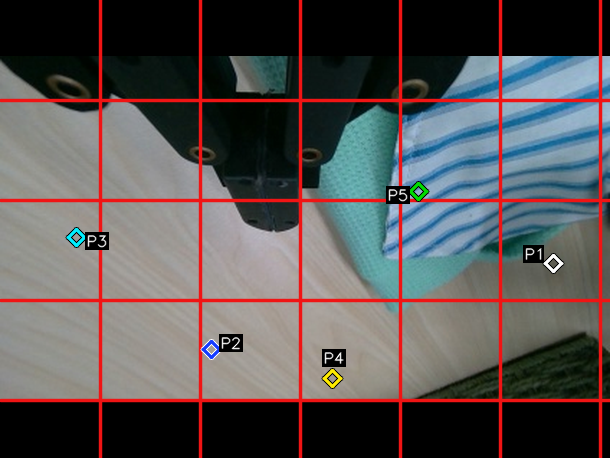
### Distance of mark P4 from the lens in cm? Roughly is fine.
24 centimetres

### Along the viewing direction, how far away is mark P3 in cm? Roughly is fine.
15 centimetres

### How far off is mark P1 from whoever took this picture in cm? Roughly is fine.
20 centimetres

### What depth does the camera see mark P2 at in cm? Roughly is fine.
20 centimetres

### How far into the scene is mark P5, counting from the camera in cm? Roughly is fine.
11 centimetres

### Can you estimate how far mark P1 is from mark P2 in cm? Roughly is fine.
22 centimetres

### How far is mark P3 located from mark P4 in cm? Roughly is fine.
19 centimetres

